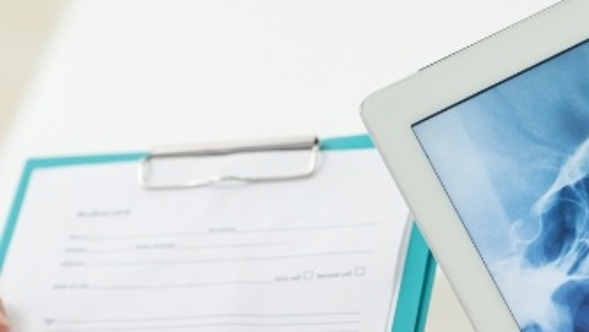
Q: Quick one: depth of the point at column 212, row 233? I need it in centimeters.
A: roughly 98.4 centimeters
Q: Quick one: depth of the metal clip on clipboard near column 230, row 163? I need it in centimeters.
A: roughly 101.0 centimeters
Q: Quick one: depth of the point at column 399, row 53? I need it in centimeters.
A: roughly 125.7 centimeters
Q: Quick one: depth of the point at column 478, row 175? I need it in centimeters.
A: roughly 90.5 centimeters
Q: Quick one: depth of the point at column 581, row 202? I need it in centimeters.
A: roughly 91.1 centimeters
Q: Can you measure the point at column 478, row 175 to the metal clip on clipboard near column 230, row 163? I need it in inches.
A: roughly 6.7 inches
